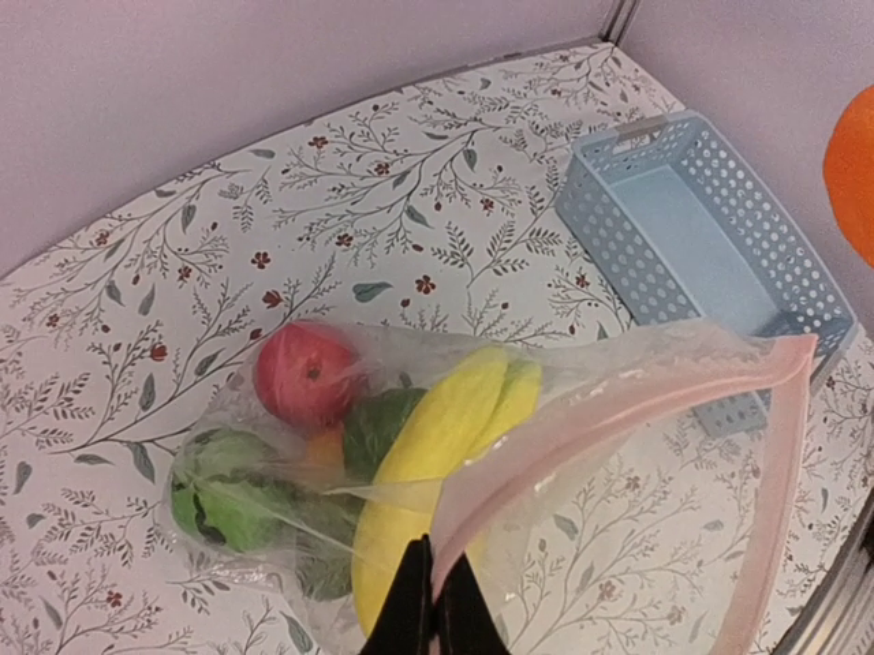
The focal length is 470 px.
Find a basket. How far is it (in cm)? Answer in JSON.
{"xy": [669, 210], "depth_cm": 45.7}
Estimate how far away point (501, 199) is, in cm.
43.3
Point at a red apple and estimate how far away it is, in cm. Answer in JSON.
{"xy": [307, 371], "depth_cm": 28.1}
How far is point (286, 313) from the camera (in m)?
0.361
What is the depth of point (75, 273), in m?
0.351
